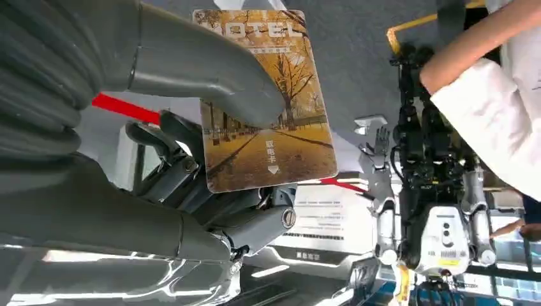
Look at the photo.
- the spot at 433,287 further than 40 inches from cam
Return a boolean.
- True
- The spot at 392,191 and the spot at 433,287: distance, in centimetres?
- 59.4 centimetres.
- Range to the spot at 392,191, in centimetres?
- 165.4 centimetres.
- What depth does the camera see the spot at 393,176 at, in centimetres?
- 178.0 centimetres.
